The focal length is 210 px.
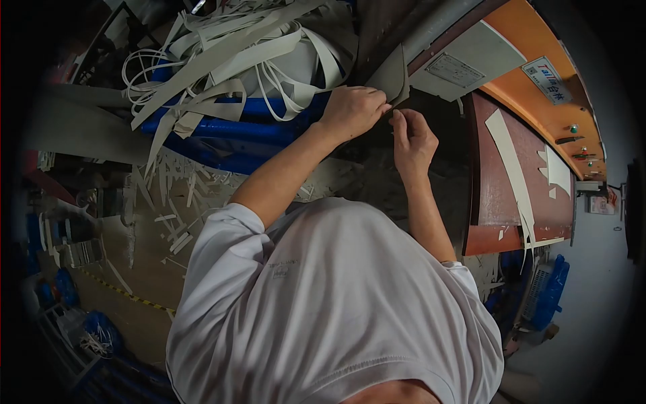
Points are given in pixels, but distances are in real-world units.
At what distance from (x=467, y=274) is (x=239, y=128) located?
523 millimetres

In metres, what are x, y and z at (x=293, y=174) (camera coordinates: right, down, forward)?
(-0.050, -0.056, 0.303)

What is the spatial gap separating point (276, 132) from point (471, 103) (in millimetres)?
561

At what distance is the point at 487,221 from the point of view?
0.455m

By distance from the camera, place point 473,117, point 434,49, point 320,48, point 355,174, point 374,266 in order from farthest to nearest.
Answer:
point 355,174, point 473,117, point 320,48, point 434,49, point 374,266

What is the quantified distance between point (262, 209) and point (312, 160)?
0.346ft

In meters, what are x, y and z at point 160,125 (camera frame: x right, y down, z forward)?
(-0.383, -0.199, 0.329)

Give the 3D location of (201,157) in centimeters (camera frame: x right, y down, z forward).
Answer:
(-57.7, -24.7, 79.5)

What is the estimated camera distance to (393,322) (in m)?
0.159

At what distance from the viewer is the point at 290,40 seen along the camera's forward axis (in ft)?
0.861

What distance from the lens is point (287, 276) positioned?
20.4cm

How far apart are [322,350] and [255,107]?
0.461 meters

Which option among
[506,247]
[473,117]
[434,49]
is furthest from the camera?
[506,247]

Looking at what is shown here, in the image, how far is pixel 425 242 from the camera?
353 mm

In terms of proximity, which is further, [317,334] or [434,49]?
[434,49]

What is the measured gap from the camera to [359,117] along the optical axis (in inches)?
11.17

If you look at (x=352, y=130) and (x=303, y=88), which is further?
(x=303, y=88)

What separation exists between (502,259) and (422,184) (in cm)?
221.4

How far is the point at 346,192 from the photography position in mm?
1426

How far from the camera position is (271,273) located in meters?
0.212

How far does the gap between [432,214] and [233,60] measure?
0.445 metres

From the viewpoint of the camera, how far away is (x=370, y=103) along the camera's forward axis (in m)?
0.270

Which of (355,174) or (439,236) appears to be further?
(355,174)
